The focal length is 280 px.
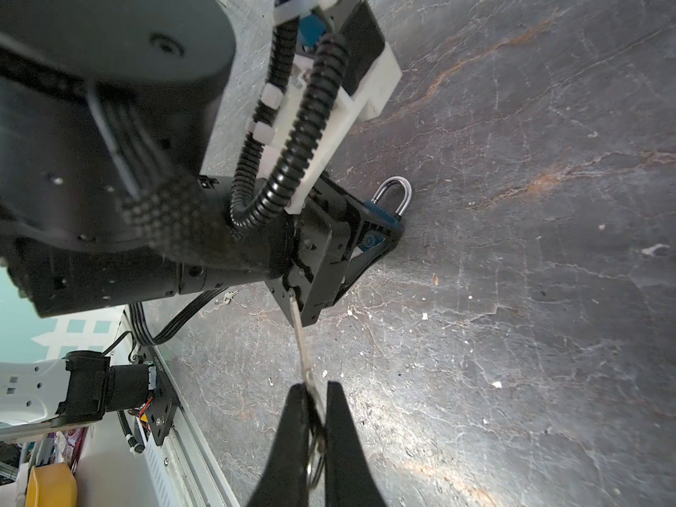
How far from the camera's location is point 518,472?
0.525 ft

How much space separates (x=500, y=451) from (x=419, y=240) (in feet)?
0.411

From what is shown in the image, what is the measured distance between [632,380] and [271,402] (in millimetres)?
262

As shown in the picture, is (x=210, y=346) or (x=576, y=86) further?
(x=210, y=346)

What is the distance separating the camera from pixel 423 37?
249 millimetres

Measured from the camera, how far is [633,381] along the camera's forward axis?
0.141 meters

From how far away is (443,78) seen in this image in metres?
0.229

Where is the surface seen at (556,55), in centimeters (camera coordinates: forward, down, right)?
(18.3, -11.5, 13.5)

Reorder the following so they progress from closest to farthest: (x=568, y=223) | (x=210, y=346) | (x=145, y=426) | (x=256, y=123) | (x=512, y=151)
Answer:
(x=256, y=123), (x=568, y=223), (x=512, y=151), (x=210, y=346), (x=145, y=426)

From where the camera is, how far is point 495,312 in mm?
179

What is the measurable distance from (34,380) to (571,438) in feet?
1.584

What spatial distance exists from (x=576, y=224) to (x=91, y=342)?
890mm

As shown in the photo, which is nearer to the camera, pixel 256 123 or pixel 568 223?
pixel 256 123

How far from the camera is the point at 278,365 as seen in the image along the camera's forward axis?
28.9 cm

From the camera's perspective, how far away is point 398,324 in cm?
21.6

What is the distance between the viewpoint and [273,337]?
30.1 centimetres

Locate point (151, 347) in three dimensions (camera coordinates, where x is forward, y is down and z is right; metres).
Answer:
(0.508, 0.162, -0.346)
